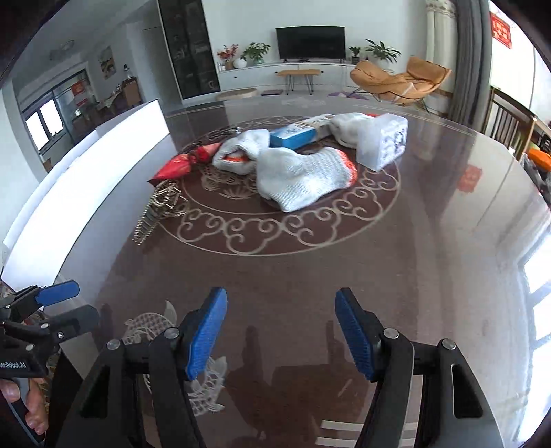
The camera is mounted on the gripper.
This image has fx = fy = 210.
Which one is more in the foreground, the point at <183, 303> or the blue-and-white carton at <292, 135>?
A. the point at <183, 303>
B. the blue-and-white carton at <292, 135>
A
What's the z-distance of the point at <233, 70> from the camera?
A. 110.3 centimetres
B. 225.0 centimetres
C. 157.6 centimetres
B
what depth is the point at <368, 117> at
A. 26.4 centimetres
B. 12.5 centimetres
A
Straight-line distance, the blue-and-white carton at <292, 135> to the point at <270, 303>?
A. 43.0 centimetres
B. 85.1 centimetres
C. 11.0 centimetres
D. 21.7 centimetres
D
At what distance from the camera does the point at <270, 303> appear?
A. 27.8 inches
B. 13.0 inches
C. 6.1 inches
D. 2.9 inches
C
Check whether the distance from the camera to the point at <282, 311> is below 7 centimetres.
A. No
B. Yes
A
